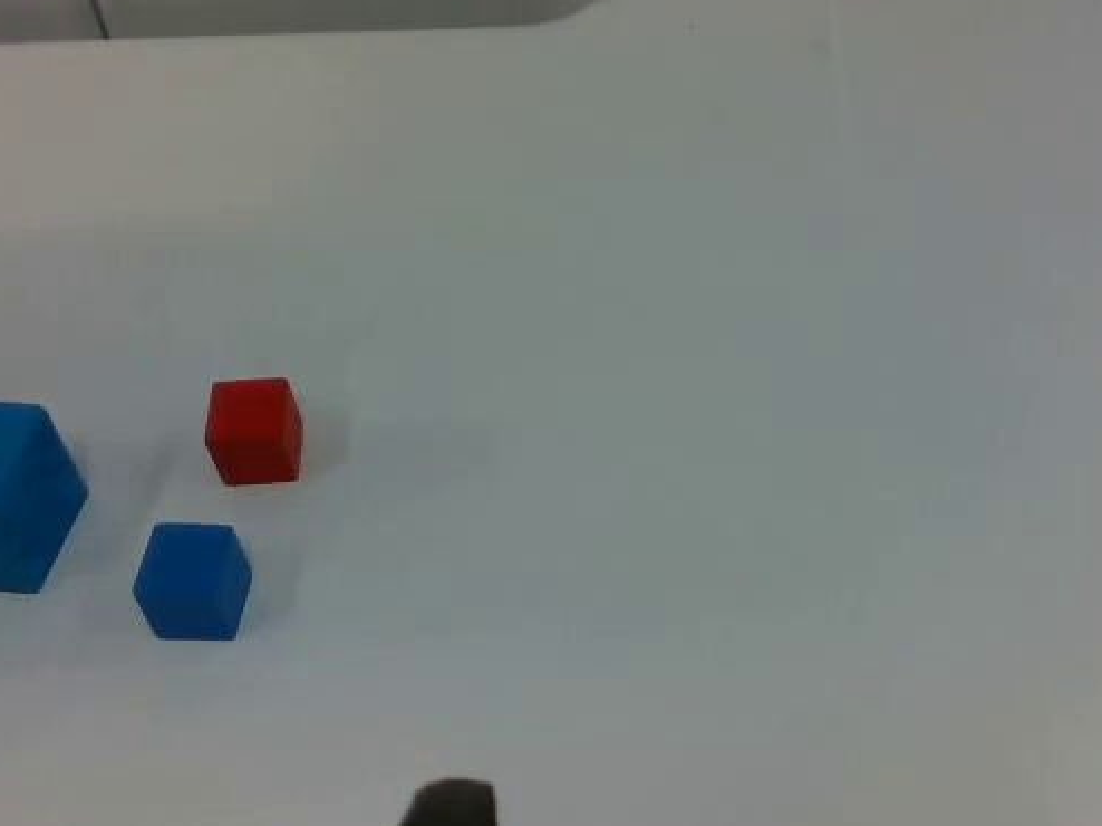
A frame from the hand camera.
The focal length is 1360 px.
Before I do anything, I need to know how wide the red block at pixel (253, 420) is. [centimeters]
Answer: Edge to edge, the red block at pixel (253, 420) spans 3.7 centimeters.
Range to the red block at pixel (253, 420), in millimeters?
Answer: Along the camera's viewing axis, the red block at pixel (253, 420) is 507 millimeters out.
